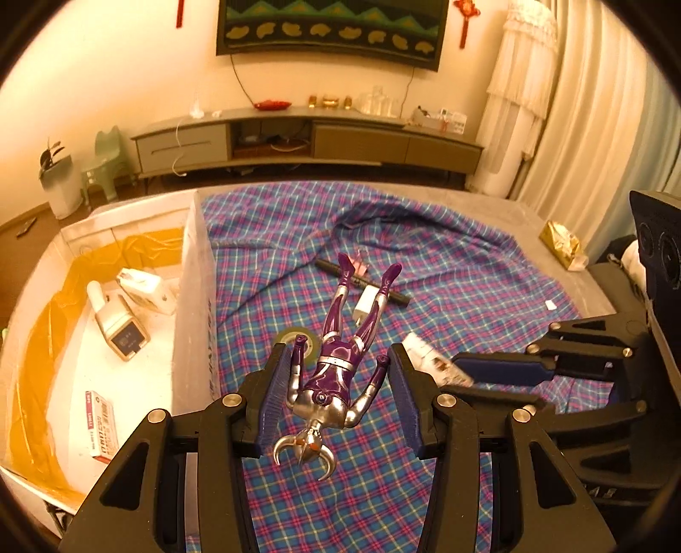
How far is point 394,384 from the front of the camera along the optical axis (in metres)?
0.10

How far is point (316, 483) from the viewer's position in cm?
16.9

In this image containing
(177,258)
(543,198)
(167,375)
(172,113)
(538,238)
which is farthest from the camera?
(543,198)

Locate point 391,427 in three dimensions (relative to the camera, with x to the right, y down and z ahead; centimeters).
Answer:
(5.2, 13.6, 21.6)

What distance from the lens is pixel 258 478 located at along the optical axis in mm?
170

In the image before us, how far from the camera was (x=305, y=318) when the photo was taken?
296mm

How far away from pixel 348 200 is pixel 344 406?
37.8 cm

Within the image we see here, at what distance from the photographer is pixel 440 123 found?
152.0cm

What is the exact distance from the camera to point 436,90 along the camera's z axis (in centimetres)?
143.1

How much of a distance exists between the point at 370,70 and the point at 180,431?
1.93 m

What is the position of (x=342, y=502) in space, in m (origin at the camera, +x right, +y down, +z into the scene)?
(0.005, 0.184, 0.162)

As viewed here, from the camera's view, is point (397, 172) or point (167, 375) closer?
point (167, 375)

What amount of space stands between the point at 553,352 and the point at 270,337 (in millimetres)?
254

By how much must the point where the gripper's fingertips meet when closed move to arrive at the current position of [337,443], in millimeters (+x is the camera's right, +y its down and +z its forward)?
(1, 109, 72)

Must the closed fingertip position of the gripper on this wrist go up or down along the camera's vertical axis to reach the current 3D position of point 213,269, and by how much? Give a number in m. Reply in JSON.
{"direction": "up", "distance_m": 0.050}

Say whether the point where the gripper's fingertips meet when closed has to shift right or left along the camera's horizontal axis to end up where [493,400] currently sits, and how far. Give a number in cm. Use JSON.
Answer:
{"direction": "right", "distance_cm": 7.0}

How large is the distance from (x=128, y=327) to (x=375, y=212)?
1.215 ft

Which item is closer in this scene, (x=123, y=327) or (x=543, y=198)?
(x=123, y=327)

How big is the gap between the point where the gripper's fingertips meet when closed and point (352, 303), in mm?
189

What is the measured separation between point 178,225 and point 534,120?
2135mm

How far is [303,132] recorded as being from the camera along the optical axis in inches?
59.12

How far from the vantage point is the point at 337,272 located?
1.115ft

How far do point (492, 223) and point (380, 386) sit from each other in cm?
56.9

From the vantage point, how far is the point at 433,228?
16.46 inches

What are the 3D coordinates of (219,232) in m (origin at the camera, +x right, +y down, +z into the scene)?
(-0.181, -0.077, 0.374)

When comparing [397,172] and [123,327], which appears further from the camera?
[397,172]

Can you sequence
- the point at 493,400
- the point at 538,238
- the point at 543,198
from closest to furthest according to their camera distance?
the point at 493,400
the point at 538,238
the point at 543,198
